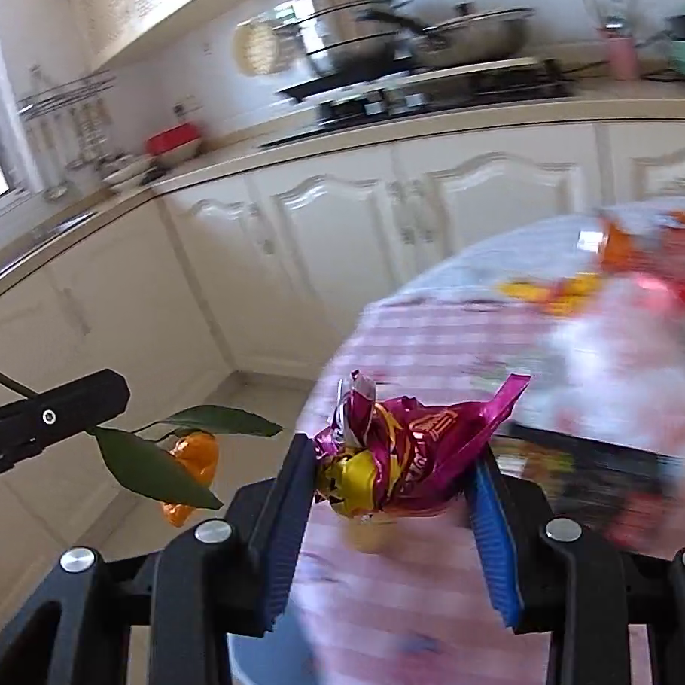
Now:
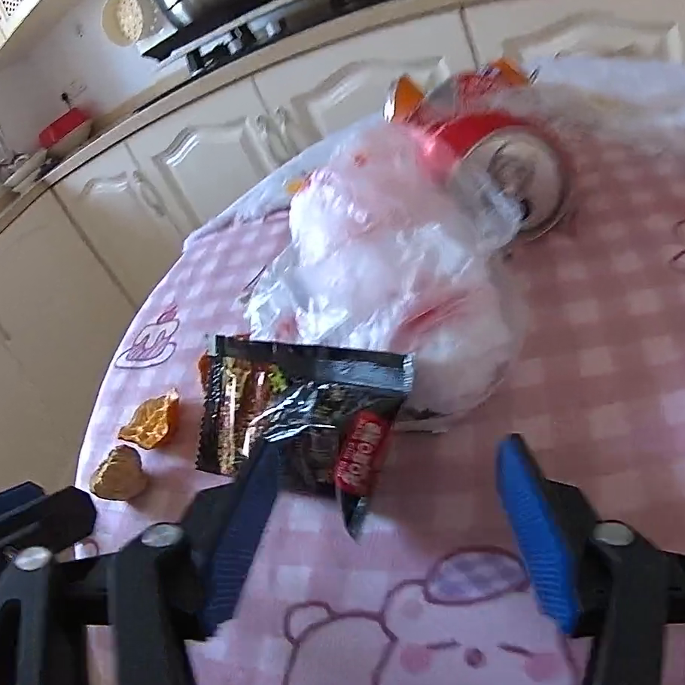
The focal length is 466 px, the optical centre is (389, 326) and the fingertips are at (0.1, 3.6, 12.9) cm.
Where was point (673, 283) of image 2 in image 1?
out of view
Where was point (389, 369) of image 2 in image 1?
[648, 463]
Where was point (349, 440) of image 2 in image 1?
[628, 511]
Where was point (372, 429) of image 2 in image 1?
[648, 505]
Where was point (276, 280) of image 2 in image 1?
[551, 384]
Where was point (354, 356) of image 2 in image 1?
[623, 451]
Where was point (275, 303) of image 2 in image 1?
[555, 403]
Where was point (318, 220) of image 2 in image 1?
[596, 346]
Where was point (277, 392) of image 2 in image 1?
[563, 472]
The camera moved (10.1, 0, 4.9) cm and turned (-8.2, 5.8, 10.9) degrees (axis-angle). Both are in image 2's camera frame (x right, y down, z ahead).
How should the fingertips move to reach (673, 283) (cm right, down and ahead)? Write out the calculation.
In image 1: out of view, so can't triangulate
Depth by eye ≈ 15.6 cm
Right of the camera ≈ 11.0 cm
Down from the camera ≈ -1.7 cm
From the fingertips = (right, down, depth) − fingertips = (11.0, -1.7, 15.6) − (0.1, 3.6, 12.9) = (10.9, -5.3, 2.7) cm
If I closed now, would that point be between the fingertips? no
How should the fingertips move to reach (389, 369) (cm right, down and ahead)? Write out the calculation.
In image 1: (648, 463)
Lens distortion: too large to triangulate
Depth by eye ≈ 13.1 cm
Right of the camera = (x − centre x) × depth ÷ focal length = (389 − 389) × 13.1 ÷ 466 = 0.0 cm
Down from the camera = (y − centre y) × depth ÷ focal length = (369 − 326) × 13.1 ÷ 466 = 1.2 cm
From the fingertips = (right, down, depth) − fingertips = (0.0, 1.2, 13.1) − (0.1, 3.6, 12.9) = (-0.1, -2.4, 0.2) cm
If I closed now, would that point be between the fingertips? no
